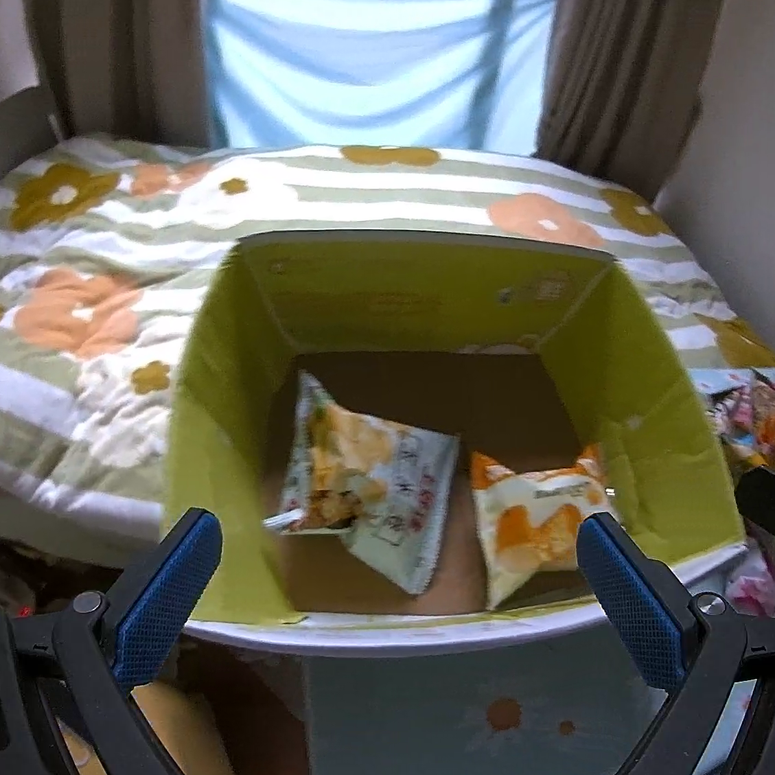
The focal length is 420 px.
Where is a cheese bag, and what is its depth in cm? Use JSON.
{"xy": [364, 480], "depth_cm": 21.9}
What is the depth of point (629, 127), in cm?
97.9
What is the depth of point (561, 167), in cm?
102.2
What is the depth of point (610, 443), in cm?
28.3
